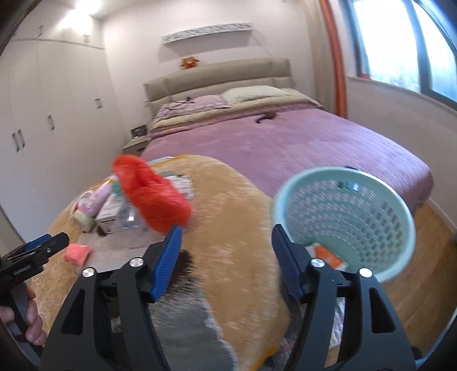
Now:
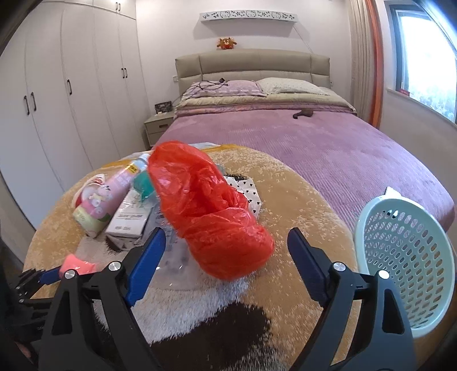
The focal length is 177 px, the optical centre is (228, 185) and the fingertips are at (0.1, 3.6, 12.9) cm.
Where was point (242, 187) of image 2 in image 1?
[181, 180]
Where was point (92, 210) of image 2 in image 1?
[86, 211]
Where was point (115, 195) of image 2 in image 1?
[101, 198]
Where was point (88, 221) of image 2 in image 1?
[84, 218]
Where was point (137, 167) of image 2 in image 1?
[114, 180]
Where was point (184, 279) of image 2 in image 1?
[145, 240]
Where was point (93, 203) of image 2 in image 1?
[86, 206]
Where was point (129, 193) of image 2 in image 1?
[110, 195]
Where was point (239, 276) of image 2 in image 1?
[170, 228]
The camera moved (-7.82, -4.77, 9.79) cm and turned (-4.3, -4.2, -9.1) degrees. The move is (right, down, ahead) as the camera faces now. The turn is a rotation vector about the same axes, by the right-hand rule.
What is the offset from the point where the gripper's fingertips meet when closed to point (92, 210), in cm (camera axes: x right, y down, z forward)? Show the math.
Same point in image 1: (86, 211)
Lens distortion: too large to triangulate
Estimated depth ≈ 18.8 cm
Right of the camera ≈ -18.7 cm
Down from the camera ≈ 3.4 cm
From the fingertips = (right, down, depth) − fingertips = (-18.7, 3.4, 18.8) − (0.1, 3.6, 12.9) = (-18.8, -0.2, 5.9) cm
Between the fingers? no
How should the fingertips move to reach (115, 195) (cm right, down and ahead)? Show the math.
Same point in image 1: (101, 198)
Lens distortion: too large to triangulate
Estimated depth ≈ 22.0 cm
Right of the camera ≈ -16.5 cm
Down from the camera ≈ 1.4 cm
From the fingertips = (right, down, depth) − fingertips = (-16.5, 1.4, 22.0) − (0.1, 3.6, 12.9) = (-16.6, -2.2, 9.1) cm
Between the fingers? no
